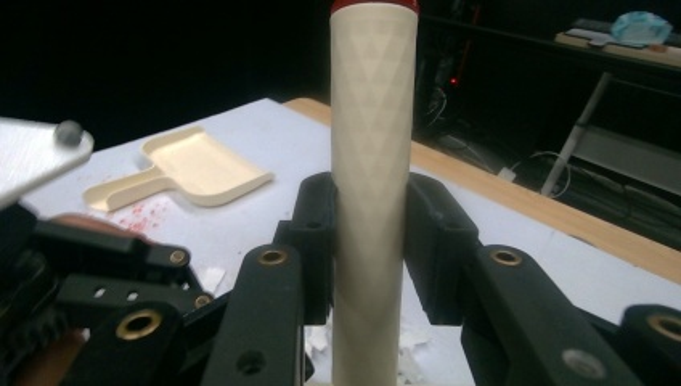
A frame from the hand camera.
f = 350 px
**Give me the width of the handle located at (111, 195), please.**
I'd put it at 29 mm.

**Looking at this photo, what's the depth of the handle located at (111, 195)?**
Depth: 368 mm.

